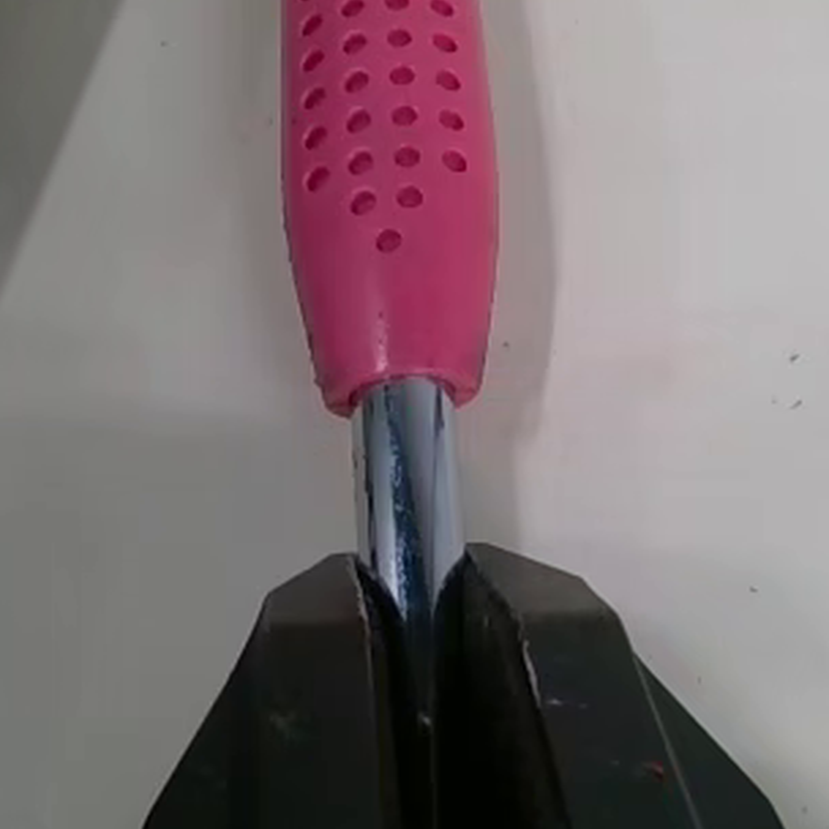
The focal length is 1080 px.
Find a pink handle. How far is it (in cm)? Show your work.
Pixel: (388, 143)
Edge pixels: (284, 128), (492, 128)
Size in the image = 492 − 284 = 208 px
Real size ≈ 2.0 cm
Depth = focal length × real size / size in the image = 1080 × 2.0 / 208 = 10.4 cm
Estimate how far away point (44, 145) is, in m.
0.124
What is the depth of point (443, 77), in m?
0.106
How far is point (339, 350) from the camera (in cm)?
9.8
